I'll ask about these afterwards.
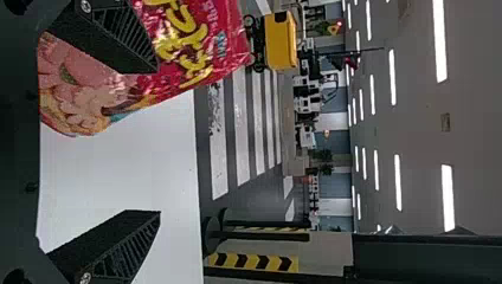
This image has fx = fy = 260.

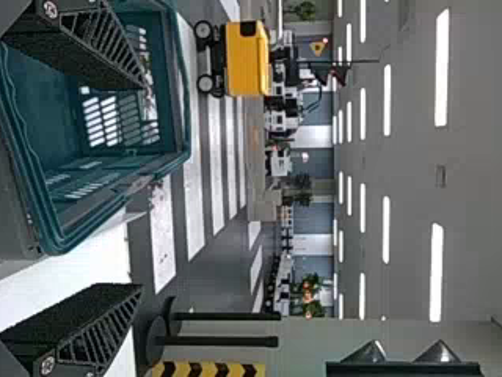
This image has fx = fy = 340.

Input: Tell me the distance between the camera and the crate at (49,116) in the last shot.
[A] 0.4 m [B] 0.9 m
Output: A
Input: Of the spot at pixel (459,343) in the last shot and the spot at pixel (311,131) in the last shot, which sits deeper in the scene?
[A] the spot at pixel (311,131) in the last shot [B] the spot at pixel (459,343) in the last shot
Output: A
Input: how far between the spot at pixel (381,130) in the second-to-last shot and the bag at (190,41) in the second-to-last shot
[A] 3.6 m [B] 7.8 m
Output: B
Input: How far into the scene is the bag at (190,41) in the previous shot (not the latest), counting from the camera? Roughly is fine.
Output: 0.3 m
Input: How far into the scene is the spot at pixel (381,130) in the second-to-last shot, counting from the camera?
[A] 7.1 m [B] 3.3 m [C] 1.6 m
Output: A
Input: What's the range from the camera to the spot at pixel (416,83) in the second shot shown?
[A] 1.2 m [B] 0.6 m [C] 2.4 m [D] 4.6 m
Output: D
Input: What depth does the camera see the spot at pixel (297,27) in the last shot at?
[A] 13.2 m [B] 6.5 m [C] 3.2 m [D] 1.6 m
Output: A
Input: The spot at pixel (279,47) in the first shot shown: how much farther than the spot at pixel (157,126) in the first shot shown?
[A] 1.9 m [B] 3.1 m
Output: B
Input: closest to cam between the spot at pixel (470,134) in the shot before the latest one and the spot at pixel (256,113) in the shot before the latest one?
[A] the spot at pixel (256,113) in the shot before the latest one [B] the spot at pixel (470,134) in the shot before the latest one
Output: B
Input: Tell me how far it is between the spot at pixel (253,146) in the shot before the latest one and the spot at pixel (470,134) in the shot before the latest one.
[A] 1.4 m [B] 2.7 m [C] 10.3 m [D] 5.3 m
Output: B
